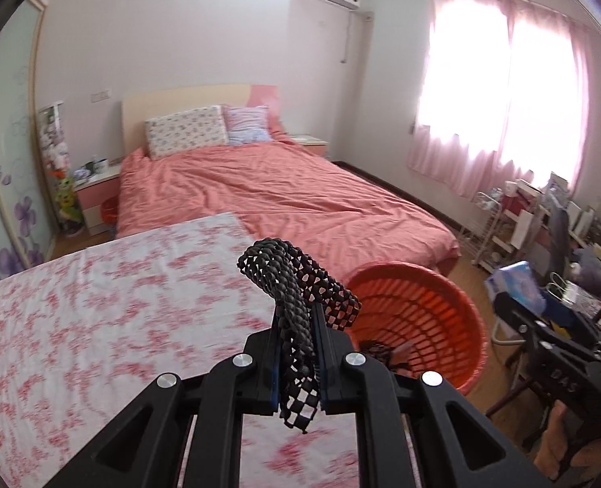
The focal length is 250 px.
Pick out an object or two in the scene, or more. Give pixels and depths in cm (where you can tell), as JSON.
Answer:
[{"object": "black mesh net", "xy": [296, 294]}, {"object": "tissue pack", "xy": [516, 284]}, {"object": "floral table", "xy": [99, 310], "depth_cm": 26.4}, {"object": "orange basket", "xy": [441, 294], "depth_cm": 41.6}]

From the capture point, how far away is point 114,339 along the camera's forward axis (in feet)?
0.778

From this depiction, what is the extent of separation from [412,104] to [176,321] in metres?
2.874

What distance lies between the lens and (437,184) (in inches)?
89.97

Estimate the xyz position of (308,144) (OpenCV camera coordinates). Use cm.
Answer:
(7.7, -99.2, 235.4)

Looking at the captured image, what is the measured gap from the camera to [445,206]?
227.5 cm

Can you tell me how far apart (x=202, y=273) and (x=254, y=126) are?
2.053 metres

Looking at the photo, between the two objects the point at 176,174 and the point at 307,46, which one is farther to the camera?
the point at 307,46

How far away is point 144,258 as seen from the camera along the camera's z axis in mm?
369

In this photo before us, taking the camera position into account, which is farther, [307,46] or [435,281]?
[307,46]

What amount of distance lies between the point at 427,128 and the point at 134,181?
2.594m

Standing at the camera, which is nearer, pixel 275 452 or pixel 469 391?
pixel 275 452

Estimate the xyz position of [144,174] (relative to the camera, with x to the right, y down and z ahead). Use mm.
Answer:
(-998, -451, 1323)

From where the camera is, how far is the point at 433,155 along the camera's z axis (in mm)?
2165

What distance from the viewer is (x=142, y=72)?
1388 millimetres

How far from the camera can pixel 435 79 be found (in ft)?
6.005

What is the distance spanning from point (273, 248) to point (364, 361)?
0.236 ft

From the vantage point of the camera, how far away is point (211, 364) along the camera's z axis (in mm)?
242
